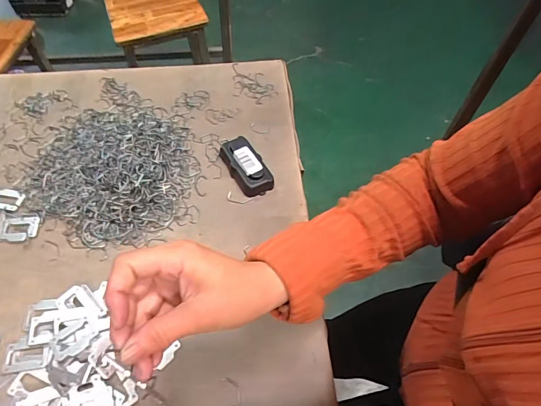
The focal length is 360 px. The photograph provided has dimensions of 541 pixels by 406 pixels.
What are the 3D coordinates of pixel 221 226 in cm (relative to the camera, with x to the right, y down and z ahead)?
(-7.0, 3.4, 51.7)

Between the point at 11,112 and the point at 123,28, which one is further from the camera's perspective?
the point at 123,28

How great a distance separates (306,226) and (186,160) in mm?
334

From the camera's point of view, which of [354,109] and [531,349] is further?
[354,109]

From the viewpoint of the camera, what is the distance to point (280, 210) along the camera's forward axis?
0.542m

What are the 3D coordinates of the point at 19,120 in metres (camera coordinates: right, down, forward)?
(-0.456, -0.150, 0.627)

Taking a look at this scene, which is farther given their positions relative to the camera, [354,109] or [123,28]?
[354,109]

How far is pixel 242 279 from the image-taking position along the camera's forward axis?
250 mm

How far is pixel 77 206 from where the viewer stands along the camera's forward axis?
0.518 m

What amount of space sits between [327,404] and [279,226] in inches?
9.01

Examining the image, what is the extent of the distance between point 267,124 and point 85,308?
407mm

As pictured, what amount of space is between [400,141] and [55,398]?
1841mm

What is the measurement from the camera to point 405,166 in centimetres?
36.0

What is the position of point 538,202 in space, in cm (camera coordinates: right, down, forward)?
(15.8, 0.0, 22.9)

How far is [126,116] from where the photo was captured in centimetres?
63.9

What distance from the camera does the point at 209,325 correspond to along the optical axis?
0.232 metres

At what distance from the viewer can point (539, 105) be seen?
0.255m

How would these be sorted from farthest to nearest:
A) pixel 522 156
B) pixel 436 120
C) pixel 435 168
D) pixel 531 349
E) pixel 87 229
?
pixel 436 120, pixel 87 229, pixel 435 168, pixel 522 156, pixel 531 349

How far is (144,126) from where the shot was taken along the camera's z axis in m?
0.623

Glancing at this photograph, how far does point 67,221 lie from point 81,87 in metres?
0.314

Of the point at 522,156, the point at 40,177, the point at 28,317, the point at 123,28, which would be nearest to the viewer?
the point at 522,156

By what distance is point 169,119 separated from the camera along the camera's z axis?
2.098ft

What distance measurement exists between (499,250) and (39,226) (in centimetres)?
54.8
